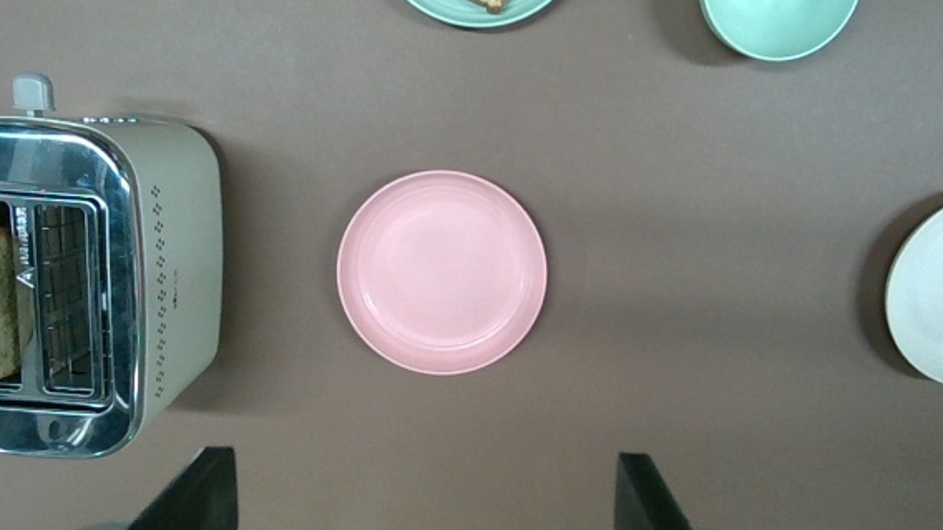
To point the jaws dead-on at the toaster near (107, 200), how much should they move horizontally and vertically in the end effector's frame, in cm? Left 23.9 cm, then up 6.8 cm
How far does the hand need to go straight ahead to be even with the toaster, in cm? 28.2 cm
